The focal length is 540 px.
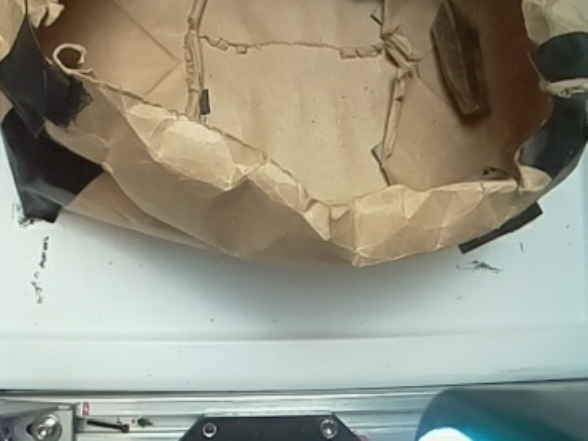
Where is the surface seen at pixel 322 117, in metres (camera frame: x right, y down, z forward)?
(0.016, -0.057, 0.306)

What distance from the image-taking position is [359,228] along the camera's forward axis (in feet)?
0.667

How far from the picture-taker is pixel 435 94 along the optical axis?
31.5cm

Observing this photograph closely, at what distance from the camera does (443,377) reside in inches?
11.90

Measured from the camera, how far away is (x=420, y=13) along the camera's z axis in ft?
1.051

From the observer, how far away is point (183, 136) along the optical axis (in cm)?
18.7

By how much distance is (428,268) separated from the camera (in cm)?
31.0

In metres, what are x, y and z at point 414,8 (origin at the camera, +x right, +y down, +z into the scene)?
(0.069, -0.121, 0.321)

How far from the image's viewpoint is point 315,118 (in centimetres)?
30.5

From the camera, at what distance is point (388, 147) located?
308 millimetres

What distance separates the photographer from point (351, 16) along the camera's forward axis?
0.319 m
